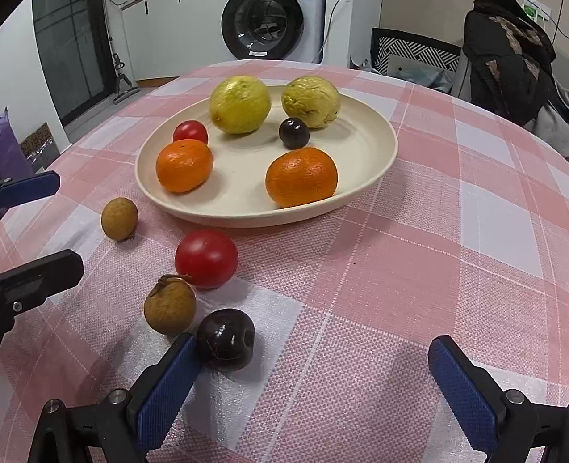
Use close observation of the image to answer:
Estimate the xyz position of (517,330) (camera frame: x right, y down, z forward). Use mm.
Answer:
(129, 52, 104)

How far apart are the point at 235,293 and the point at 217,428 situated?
0.07 metres

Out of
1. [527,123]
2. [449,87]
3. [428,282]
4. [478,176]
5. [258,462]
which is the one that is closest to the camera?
[258,462]

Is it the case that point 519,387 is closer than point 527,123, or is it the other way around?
point 519,387

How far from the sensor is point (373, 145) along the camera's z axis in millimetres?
201

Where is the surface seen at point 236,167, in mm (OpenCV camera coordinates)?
(-37, -48, 199)

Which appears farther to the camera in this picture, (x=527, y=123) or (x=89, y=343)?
(x=527, y=123)

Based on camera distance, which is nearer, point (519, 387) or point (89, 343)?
point (519, 387)

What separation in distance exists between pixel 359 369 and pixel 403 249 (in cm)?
7.4

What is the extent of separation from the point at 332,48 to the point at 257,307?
4.390 feet

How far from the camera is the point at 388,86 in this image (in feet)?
1.12

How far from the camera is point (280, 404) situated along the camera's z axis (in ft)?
0.32

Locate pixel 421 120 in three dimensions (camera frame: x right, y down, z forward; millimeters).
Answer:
(149, -131, 264)

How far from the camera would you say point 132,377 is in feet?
0.34

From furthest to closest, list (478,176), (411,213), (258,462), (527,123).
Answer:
(527,123) → (478,176) → (411,213) → (258,462)

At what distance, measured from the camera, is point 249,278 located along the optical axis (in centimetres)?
14.0

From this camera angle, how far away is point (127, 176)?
0.22 meters

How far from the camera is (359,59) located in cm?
121.0

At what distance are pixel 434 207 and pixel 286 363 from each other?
140 mm

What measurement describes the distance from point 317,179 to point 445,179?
123 mm

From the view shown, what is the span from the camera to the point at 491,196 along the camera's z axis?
17.7 cm

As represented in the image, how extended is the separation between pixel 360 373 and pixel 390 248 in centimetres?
7.4

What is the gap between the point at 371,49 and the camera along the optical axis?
1313 mm
